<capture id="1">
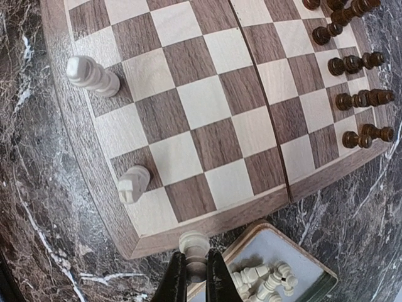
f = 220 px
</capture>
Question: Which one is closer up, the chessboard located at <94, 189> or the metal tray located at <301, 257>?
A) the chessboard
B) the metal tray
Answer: A)

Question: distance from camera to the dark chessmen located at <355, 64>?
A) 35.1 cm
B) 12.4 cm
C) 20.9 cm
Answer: B)

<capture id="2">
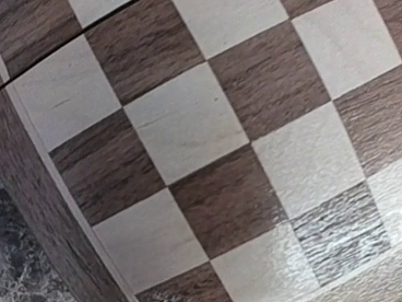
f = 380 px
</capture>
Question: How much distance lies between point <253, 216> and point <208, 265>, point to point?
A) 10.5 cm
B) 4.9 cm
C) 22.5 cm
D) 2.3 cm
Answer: D)

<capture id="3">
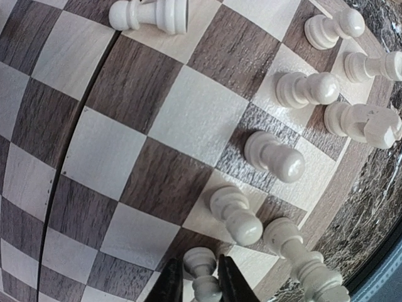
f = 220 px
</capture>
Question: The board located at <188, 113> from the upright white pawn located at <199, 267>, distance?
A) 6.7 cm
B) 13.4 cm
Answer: A)

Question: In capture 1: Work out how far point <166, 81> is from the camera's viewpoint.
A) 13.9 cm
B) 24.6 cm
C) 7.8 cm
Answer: A)

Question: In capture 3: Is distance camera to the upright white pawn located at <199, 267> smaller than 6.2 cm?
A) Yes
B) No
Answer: B)

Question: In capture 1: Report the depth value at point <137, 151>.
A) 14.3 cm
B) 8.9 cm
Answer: A)

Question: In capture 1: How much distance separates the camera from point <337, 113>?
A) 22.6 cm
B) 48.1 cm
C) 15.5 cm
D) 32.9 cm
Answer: C)

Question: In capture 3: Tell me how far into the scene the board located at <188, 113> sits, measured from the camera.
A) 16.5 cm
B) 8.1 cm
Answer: B)

